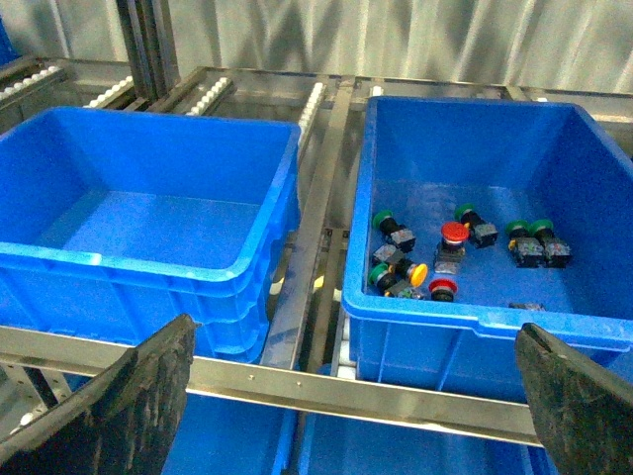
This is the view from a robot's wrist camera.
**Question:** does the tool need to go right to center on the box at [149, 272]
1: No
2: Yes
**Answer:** 1

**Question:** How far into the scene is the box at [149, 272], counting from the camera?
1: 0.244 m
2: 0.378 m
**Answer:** 2

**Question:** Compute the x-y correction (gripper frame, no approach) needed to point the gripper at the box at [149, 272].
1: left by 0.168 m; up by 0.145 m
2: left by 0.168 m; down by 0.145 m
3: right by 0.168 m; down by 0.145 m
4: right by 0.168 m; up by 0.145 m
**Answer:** 2

